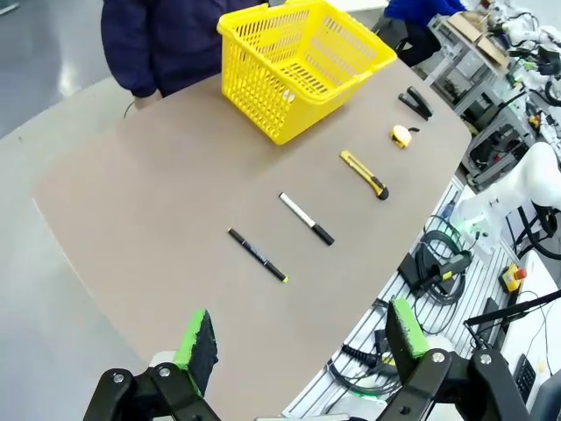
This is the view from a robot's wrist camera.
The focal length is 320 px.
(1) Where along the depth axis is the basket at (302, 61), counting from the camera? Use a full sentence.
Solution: From the viewpoint of this photo, the basket at (302, 61) is 79.5cm away.
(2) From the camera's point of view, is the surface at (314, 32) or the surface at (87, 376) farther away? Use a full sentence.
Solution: Between the surface at (87, 376) and the surface at (314, 32), the more distant from the lens is the surface at (87, 376).
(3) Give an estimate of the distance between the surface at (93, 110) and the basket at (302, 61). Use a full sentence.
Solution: The Euclidean distance from the surface at (93, 110) to the basket at (302, 61) measures 135.3cm.
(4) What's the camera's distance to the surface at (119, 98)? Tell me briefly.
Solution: The surface at (119, 98) sits 161.6cm from the camera.
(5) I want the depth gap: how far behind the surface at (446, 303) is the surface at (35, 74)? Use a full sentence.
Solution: With the surface at (446, 303) set to zero depth, the surface at (35, 74) sits at 68.8cm.
